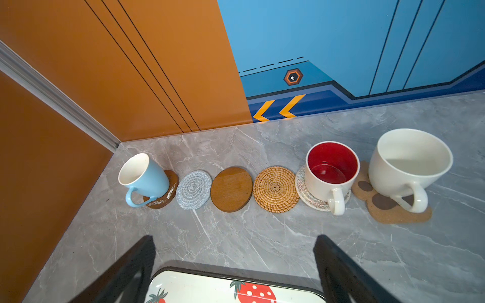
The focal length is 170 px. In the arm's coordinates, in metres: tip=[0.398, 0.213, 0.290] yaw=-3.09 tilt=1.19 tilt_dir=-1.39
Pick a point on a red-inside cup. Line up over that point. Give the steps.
Red-inside cup: pixel (332, 159)
Spot straight below the gripper: (284, 281)
Gap right in the image ≈ 0.137 m
Gap up in the image ≈ 0.182 m
Image right, in the arm's axes = (cos(yaw), sin(yaw)) = (cos(-3.09), sin(-3.09)) = (-0.999, -0.052)
Image up, in the arm's axes = (-sin(yaw), cos(yaw)) = (0.052, -0.999)
Move = gap right * image right + gap up * image up = 0.137 * (-0.999, -0.052) + 0.182 * (0.052, -0.999) = (-0.127, -0.189) m
Goal = tip + move = (0.398, 0.213) + (-0.127, -0.189) = (0.271, 0.024) m
Distance to move = sqrt((-0.127)^2 + (-0.189)^2) = 0.228 m
Lined up before moving (within 0.02 m)? 0.228 >= 0.02, so no
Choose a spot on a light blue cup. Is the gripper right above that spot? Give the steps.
Light blue cup: pixel (142, 176)
Spot straight below the gripper: (284, 281)
Gap right in the image ≈ -0.273 m
Gap up in the image ≈ 0.184 m
Image right, in the arm's axes = (cos(yaw), sin(yaw)) = (cos(-3.09), sin(-3.09)) = (-0.999, -0.052)
Image up, in the arm's axes = (-sin(yaw), cos(yaw)) = (0.052, -0.999)
Move = gap right * image right + gap up * image up = -0.273 * (-0.999, -0.052) + 0.184 * (0.052, -0.999) = (0.282, -0.170) m
Goal = tip + move = (0.398, 0.213) + (0.282, -0.170) = (0.680, 0.043) m
Distance to move = sqrt(0.282^2 + (-0.170)^2) = 0.329 m
Lined up (within 0.02 m)? 0.329 >= 0.02, so no
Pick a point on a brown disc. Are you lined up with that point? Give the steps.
Brown disc: pixel (231, 190)
Spot straight below the gripper: (284, 281)
Gap right in the image ≈ -0.093 m
Gap up in the image ≈ 0.171 m
Image right, in the arm's axes = (cos(yaw), sin(yaw)) = (cos(-3.09), sin(-3.09)) = (-0.999, -0.052)
Image up, in the arm's axes = (-sin(yaw), cos(yaw)) = (0.052, -0.999)
Move = gap right * image right + gap up * image up = -0.093 * (-0.999, -0.052) + 0.171 * (0.052, -0.999) = (0.102, -0.166) m
Goal = tip + move = (0.398, 0.213) + (0.102, -0.166) = (0.500, 0.047) m
Distance to move = sqrt(0.102^2 + (-0.166)^2) = 0.195 m
Lined up (within 0.02 m)? 0.195 >= 0.02, so no
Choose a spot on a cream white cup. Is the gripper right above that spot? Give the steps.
Cream white cup: pixel (411, 158)
Spot straight below the gripper: (284, 281)
Gap right in the image ≈ 0.245 m
Gap up in the image ≈ 0.145 m
Image right, in the arm's axes = (cos(yaw), sin(yaw)) = (cos(-3.09), sin(-3.09)) = (-0.999, -0.052)
Image up, in the arm's axes = (-sin(yaw), cos(yaw)) = (0.052, -0.999)
Move = gap right * image right + gap up * image up = 0.245 * (-0.999, -0.052) + 0.145 * (0.052, -0.999) = (-0.237, -0.158) m
Goal = tip + move = (0.398, 0.213) + (-0.237, -0.158) = (0.161, 0.055) m
Distance to move = sqrt((-0.237)^2 + (-0.158)^2) = 0.285 m
Lined up (within 0.02 m)? 0.285 >= 0.02, so no
